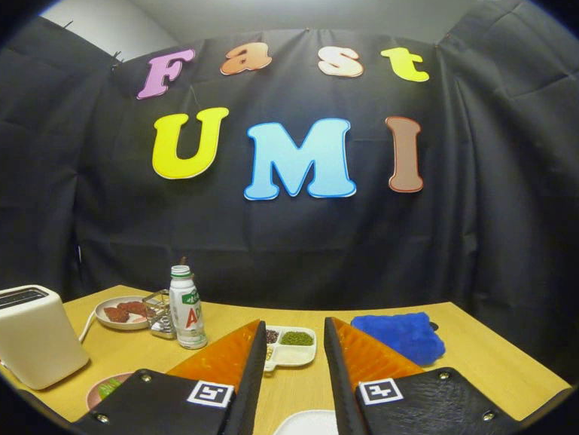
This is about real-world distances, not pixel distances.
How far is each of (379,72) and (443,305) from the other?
997 mm

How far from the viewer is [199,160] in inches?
32.23

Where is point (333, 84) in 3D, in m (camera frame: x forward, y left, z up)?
(0.795, -0.160, 0.578)

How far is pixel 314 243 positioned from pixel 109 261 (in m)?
0.85

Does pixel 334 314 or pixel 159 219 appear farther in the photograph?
pixel 159 219

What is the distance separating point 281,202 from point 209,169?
11.47 inches

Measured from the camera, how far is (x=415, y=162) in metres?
0.74

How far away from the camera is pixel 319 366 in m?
0.36

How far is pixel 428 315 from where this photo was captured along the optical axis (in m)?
0.54

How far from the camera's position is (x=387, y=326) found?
37.9 cm

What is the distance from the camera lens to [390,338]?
0.35 meters

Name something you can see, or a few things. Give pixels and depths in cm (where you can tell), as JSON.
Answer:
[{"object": "clear little container", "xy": [158, 313]}, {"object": "upright white bottle", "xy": [187, 307], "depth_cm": 40.1}, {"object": "blue cloth", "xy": [402, 335], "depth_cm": 35.0}, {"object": "pinkish plate", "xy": [104, 389]}, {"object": "white divided tray", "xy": [291, 348], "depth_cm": 40.7}]

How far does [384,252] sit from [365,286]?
0.14 m

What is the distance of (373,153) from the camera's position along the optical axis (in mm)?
759

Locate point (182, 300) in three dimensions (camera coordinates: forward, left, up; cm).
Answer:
(40.0, 19.7, -17.2)

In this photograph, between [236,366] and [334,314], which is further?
[334,314]

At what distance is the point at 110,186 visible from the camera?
2.756 ft

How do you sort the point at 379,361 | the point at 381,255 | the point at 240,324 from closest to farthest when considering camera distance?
the point at 379,361 < the point at 240,324 < the point at 381,255
